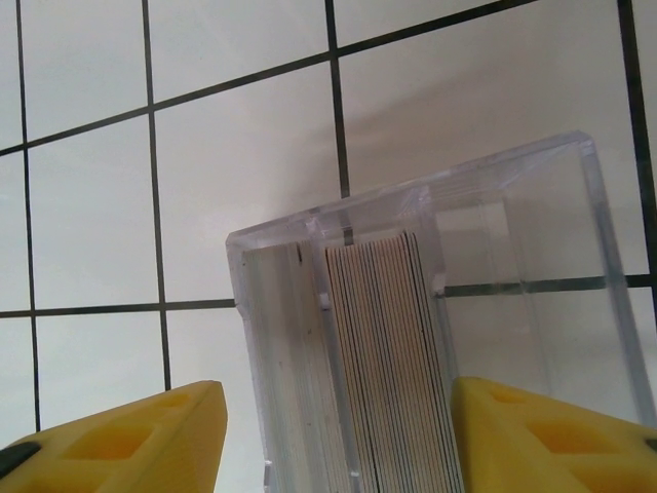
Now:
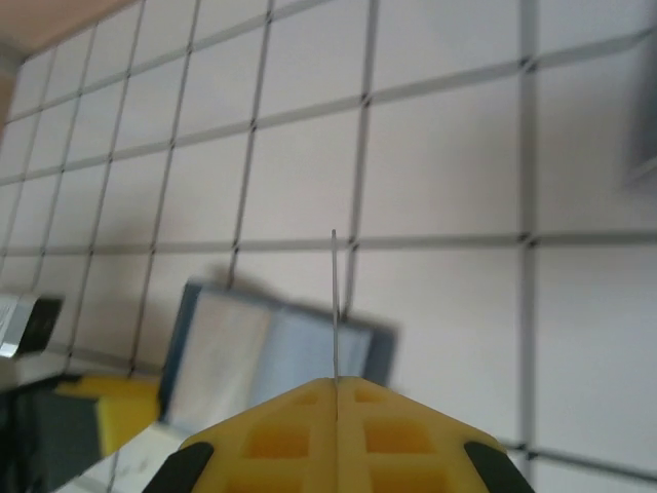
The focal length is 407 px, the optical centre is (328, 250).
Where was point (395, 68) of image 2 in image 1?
[55, 281]
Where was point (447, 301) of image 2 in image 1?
out of view
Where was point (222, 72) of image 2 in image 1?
out of view
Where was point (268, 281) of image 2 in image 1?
out of view
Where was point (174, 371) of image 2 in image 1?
out of view
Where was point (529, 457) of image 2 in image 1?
out of view
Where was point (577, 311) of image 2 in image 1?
out of view
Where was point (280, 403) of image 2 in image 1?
on the gripper
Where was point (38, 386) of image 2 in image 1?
out of view
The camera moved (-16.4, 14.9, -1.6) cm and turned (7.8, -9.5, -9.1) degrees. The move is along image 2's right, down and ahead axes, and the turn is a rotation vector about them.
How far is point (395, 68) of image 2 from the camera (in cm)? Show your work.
Same point in image 1: (55, 281)
Lens distortion: small
Without the rotation = (55, 281) rotated by (-7.8, 9.5, 9.1) degrees = (136, 297)
Shift in x = 136 - 395 = -259 px
Pixels from centre = 136 - 328 = -192 px
Depth = (focal length * move right - pixels from centre * move ahead) / shift = (407 * (-16.4) - (-192) * (-1.6)) / (-259) = (-6674.8 - 307.2) / (-259) = -6982 / (-259) = 27.0 cm
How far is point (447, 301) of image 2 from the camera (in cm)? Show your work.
Same point in image 1: out of view, so can't triangulate
Depth by eye ~ 21.8 cm
